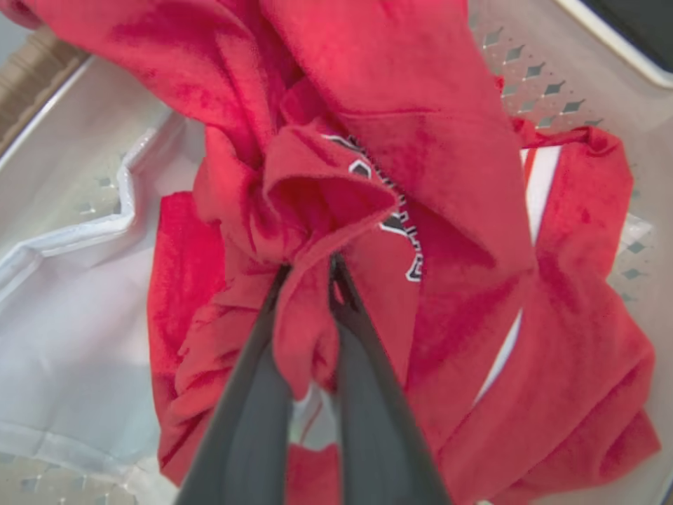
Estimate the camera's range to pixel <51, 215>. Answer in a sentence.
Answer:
Pixel <51, 215> is at a depth of 134 mm.
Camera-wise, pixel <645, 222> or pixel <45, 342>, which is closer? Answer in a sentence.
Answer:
Out of pixel <645, 222> and pixel <45, 342>, closest to the camera is pixel <45, 342>.
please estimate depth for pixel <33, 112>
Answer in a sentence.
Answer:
In camera coordinates, pixel <33, 112> has a depth of 112 mm.
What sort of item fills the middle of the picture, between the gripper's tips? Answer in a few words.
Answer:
red clothing
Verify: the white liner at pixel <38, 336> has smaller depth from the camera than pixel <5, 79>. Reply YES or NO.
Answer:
NO.
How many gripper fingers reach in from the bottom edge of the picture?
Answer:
two
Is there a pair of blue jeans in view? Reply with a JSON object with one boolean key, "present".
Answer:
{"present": false}
